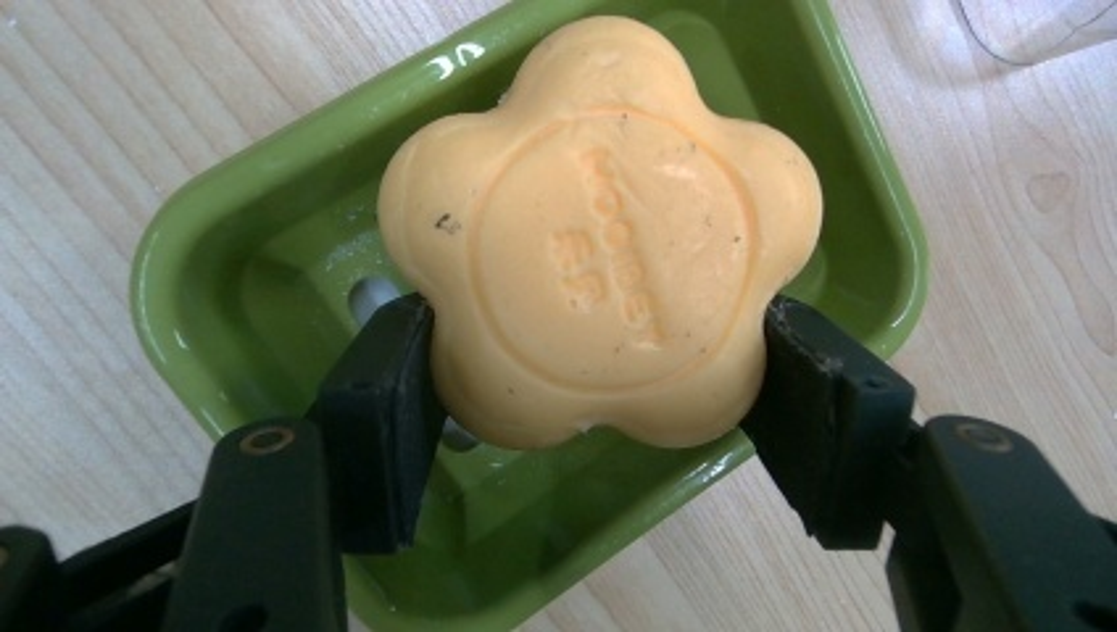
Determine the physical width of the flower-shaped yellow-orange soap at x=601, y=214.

To fit around the flower-shaped yellow-orange soap at x=601, y=214, the fingers should spread 5.3 centimeters.

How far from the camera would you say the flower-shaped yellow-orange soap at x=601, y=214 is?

The camera depth at the flower-shaped yellow-orange soap at x=601, y=214 is 6.4 centimeters.

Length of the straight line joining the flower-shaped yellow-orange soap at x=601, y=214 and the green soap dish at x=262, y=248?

Going straight from the flower-shaped yellow-orange soap at x=601, y=214 to the green soap dish at x=262, y=248 covers 7.6 centimeters.

